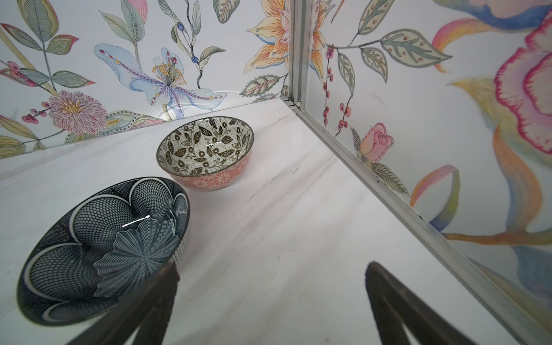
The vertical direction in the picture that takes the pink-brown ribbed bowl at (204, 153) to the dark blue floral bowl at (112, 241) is down.
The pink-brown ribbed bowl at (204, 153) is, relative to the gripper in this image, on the left.
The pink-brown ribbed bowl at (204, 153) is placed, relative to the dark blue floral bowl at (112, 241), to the right in this shot.
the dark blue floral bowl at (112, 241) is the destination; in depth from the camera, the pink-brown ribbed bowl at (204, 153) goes closer
